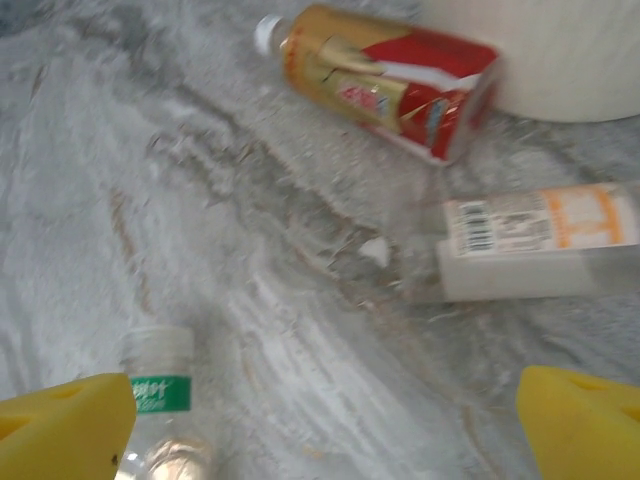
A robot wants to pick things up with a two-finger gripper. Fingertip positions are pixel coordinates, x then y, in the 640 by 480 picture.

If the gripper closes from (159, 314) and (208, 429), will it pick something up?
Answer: Yes

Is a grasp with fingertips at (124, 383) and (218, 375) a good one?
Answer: Yes

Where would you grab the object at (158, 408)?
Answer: [[133, 381], [211, 362]]

